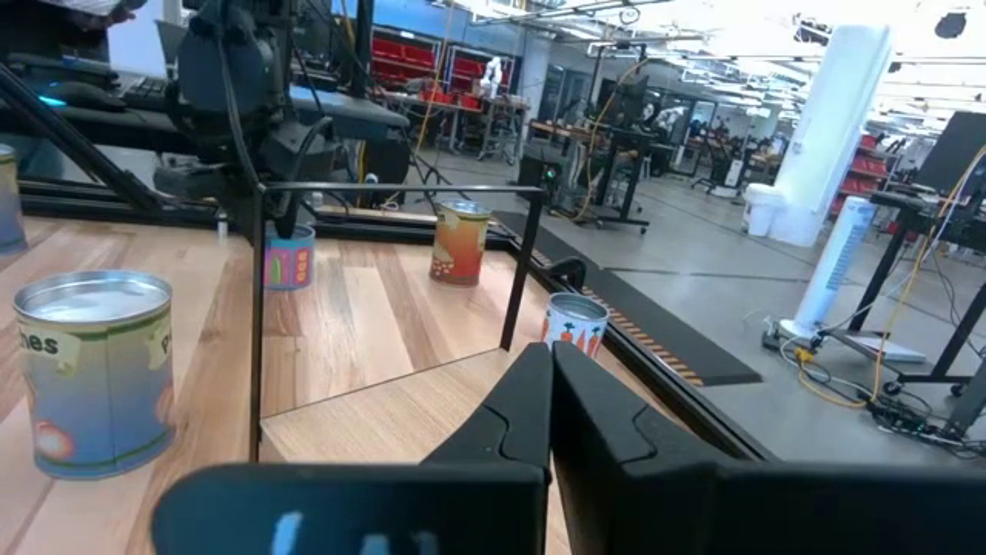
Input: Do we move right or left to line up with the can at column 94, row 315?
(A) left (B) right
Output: A
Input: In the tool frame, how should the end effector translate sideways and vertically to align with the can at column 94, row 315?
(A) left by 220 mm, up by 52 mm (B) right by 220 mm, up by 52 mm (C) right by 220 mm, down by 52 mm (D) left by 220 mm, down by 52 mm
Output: D
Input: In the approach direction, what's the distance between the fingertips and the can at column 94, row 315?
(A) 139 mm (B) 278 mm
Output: A
